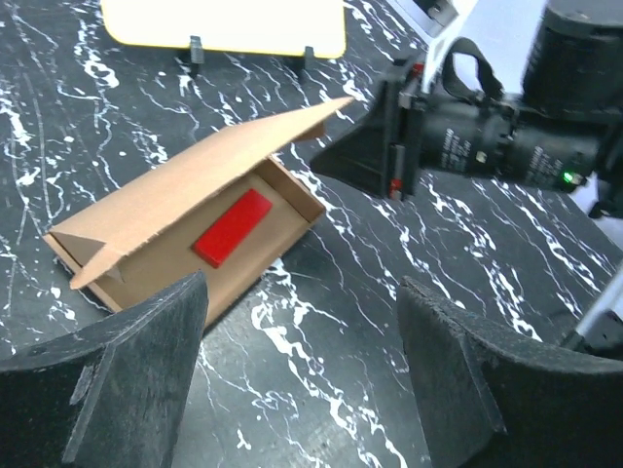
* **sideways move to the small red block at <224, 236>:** 7.3 centimetres to the left
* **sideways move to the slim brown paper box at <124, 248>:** 8.7 centimetres to the left
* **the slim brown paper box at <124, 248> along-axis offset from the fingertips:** 3.3 centimetres
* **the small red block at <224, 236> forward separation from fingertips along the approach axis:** 14.3 centimetres
